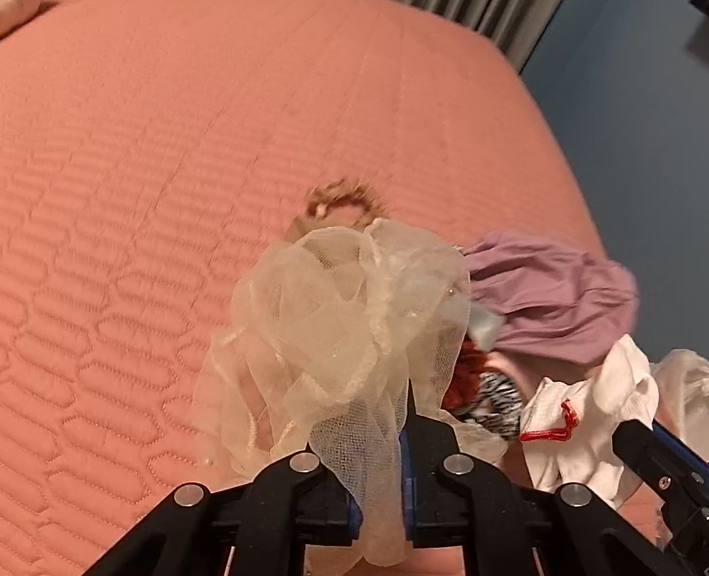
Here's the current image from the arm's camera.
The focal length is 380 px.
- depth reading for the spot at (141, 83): 373 mm.
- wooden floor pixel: Wooden floor not found.
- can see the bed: Yes.
